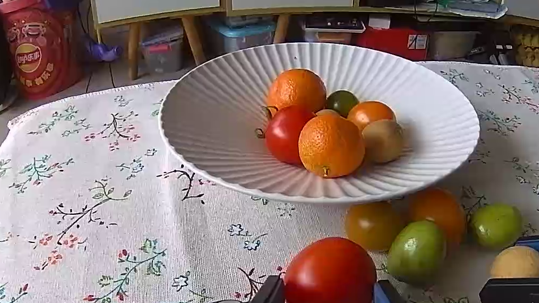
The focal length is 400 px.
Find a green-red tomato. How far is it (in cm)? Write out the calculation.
Position in the image: (417, 250)
Edge pixels: (404, 282), (433, 222)
Size in pixels = sqrt((433 - 404)^2 + (282 - 222)^2) = 67 px
Actual size ≈ 3.1 cm
Distance = focal length * actual size / size in pixels = 400 * 3.1 / 67 = 18.5 cm
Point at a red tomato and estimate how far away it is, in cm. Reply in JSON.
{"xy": [331, 284], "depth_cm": 14.0}
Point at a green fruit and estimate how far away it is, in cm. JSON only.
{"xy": [496, 225], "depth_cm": 20.0}
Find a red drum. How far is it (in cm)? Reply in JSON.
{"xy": [40, 52], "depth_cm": 90.9}
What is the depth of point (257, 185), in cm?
18.5
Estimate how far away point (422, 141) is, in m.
0.250
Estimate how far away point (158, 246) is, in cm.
20.3
